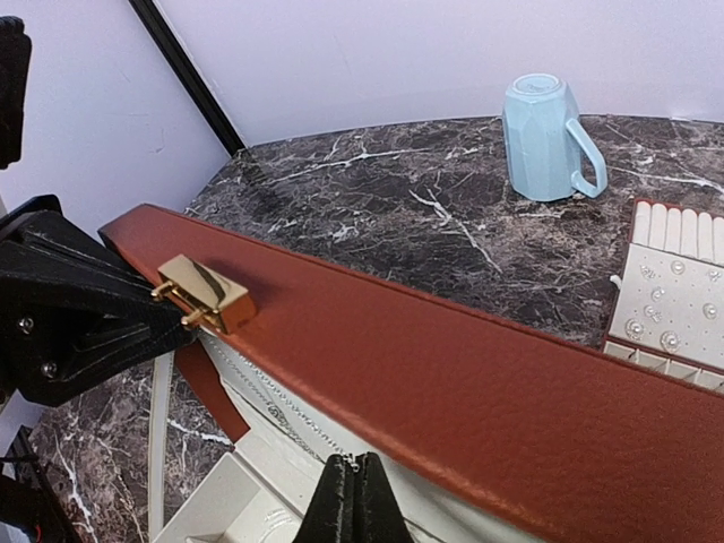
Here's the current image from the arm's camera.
| point [234, 261] depth estimate (metres) | 0.093 |
| range to point [196, 389] (metres) | 0.212 |
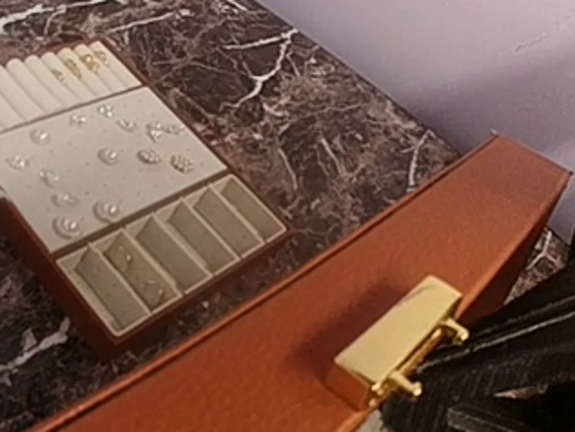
| point [185, 124] depth estimate (metres) | 0.427 |
| range to point [136, 222] (metres) | 0.356 |
